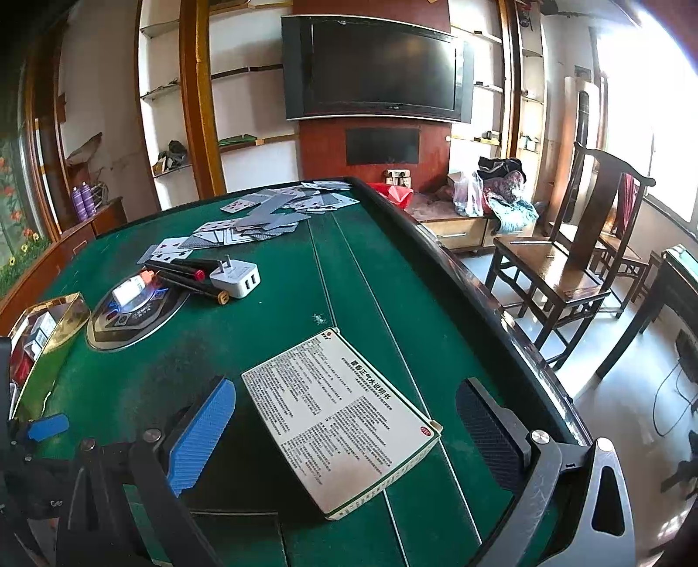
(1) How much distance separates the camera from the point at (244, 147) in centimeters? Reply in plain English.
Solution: The point at (244, 147) sits 132.7cm from the camera.
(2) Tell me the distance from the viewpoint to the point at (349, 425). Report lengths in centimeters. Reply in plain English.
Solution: The point at (349, 425) lies at roughly 12.6cm from the camera.
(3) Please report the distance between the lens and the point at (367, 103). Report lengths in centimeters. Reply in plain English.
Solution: The point at (367, 103) appears at a camera distance of 124.0cm.
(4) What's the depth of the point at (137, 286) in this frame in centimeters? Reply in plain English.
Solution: The distance from the camera to the point at (137, 286) comes out to 28.6cm.
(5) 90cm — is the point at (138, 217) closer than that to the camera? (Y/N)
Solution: N
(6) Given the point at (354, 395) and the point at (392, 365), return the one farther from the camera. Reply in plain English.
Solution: Looking at the point at (354, 395) and the point at (392, 365), the one further back is the point at (392, 365).
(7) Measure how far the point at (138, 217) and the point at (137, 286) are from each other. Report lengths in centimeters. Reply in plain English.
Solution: The estimated distance from the point at (137, 286) to the point at (138, 217) is 165.5cm.
